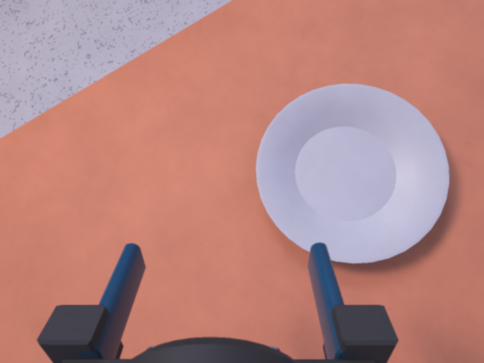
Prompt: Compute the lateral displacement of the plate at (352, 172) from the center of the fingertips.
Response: 99 millimeters right

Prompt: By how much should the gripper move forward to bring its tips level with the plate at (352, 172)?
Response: roughly 115 millimeters

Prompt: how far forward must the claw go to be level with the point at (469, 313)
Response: roughly 33 millimeters

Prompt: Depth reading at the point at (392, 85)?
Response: roughly 267 millimeters

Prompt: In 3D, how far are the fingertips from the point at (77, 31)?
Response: roughly 327 millimeters

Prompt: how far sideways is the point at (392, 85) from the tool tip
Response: 140 millimeters right

